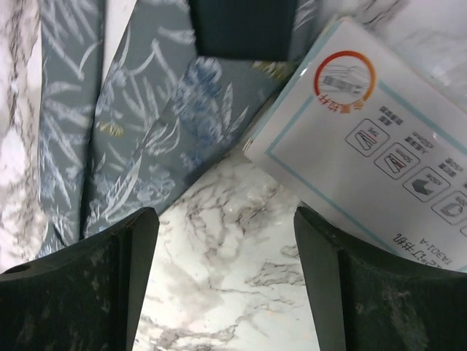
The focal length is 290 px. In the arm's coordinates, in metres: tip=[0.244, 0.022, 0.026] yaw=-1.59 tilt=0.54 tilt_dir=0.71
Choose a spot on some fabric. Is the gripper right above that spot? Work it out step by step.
Fabric: at (124, 151)
Going straight down, the gripper lands at: (236, 199)
Gap right in the picture: about -0.073 m
Gap up in the picture: about 0.020 m
Picture right, in the arm's axes = (cos(yaw), sin(yaw)) = (cos(-1.59), sin(-1.59)) = (-0.019, -1.000)
Picture up, in the arm's axes = (-sin(yaw), cos(yaw)) = (1.000, -0.019)
Move = gap right * picture right + gap up * picture up = -0.073 * (-0.019, -1.000) + 0.020 * (1.000, -0.019) = (0.021, 0.073) m
Goal = tip + move = (0.244, 0.022) + (0.021, 0.073) = (0.265, 0.095) m
Distance to move = sqrt(0.021^2 + 0.073^2) = 0.076 m
Lined up (within 0.02 m)? 0.076 >= 0.02, so no
